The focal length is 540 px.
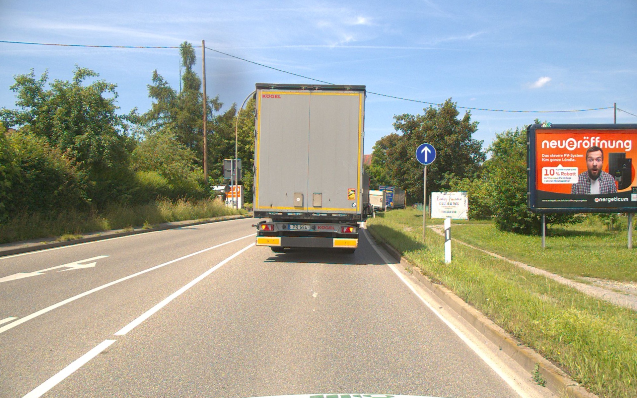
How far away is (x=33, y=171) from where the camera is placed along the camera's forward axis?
16.7m

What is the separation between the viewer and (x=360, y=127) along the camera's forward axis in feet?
39.3

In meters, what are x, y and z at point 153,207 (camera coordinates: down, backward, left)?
(0.54, -26.35, 8.39)

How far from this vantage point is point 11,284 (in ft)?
29.4

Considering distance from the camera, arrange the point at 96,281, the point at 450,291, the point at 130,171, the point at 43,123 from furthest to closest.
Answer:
the point at 130,171, the point at 43,123, the point at 96,281, the point at 450,291

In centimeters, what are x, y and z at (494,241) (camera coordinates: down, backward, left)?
(170, -2081, -664)

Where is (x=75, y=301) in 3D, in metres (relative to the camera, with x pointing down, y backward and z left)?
(1.45, -7.71, 3.57)

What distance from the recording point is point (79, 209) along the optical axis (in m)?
20.9

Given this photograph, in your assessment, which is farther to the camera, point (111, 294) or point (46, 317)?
point (111, 294)

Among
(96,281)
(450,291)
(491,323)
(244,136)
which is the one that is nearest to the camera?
(491,323)

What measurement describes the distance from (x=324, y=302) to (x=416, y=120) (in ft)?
148

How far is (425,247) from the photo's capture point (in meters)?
13.6

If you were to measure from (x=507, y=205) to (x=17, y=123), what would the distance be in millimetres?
21056

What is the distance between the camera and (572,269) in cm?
1391

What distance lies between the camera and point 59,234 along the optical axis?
17.5 metres

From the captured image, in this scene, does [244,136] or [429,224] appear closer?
[429,224]

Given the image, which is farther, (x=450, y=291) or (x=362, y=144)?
(x=362, y=144)

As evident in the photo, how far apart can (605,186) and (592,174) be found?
60cm

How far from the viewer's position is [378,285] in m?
9.43

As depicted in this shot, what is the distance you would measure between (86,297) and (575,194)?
15.7 meters

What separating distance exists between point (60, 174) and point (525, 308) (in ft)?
54.3

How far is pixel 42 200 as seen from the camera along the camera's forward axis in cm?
1747

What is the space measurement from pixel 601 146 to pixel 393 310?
45.5 ft
